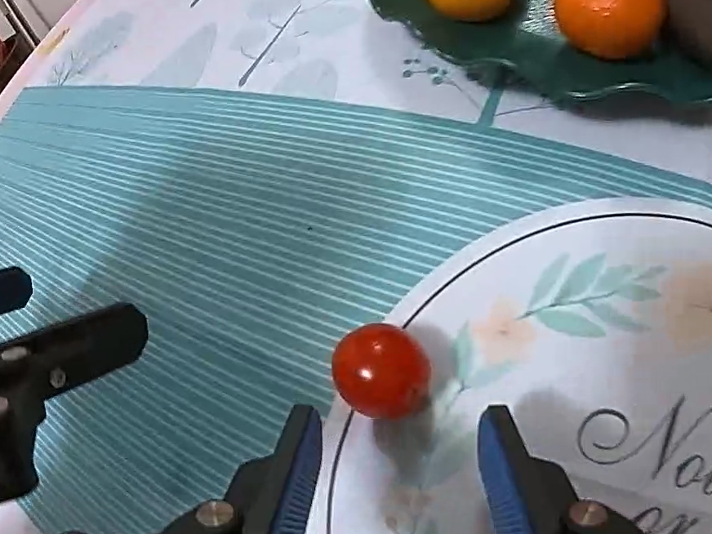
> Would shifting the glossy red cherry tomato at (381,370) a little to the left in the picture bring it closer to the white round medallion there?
No
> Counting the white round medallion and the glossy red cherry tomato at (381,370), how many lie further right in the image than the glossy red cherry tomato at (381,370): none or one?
One
